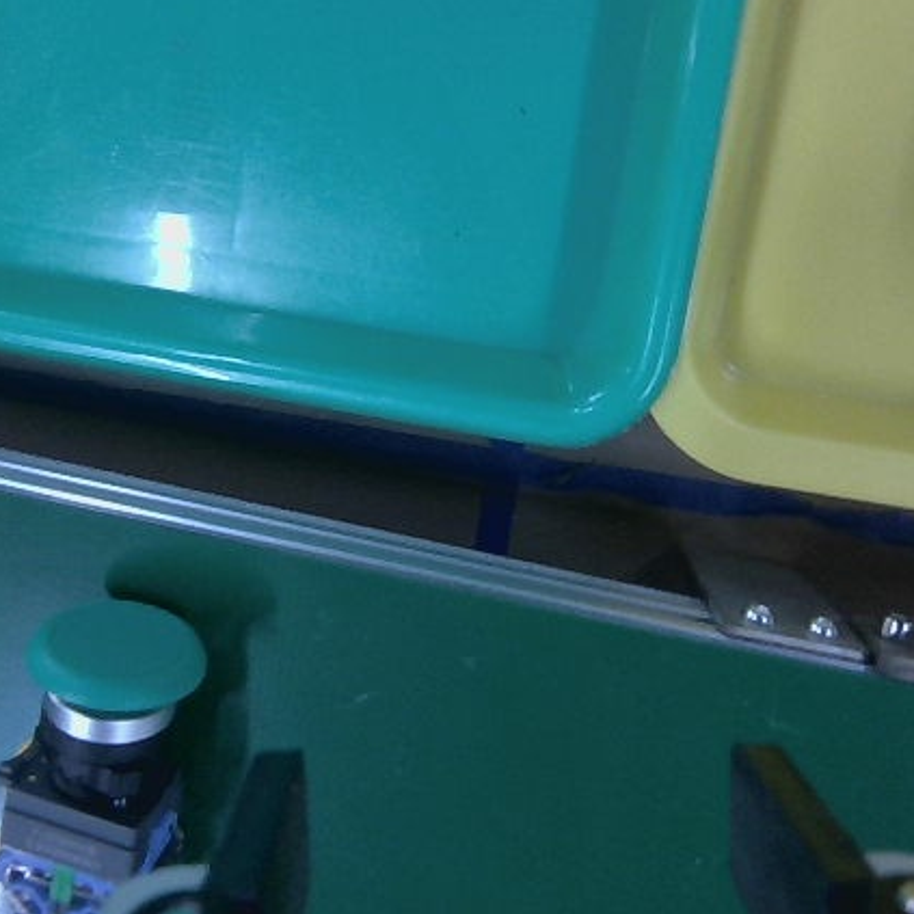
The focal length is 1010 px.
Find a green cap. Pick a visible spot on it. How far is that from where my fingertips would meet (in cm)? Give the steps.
Where the fingertips would meet: at (514, 794), depth ≈ 16.0 cm
Green cap: at (113, 657), depth ≈ 23.5 cm
Forward = object depth - fingertip depth = 23.5 - 16.0 = 7.5 cm
Right of the fingertips ≈ -8.8 cm
Down from the fingertips ≈ -0.5 cm
Total distance = sqrt(forward^2 + right^2 + down^2) = sqrt(7.5^2 + (-8.8)^2 + (-0.5)^2) = 11.6 cm
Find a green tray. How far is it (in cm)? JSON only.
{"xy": [372, 163], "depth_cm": 27.8}
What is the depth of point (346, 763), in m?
0.240
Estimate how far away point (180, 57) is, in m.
0.280
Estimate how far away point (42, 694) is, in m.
0.247
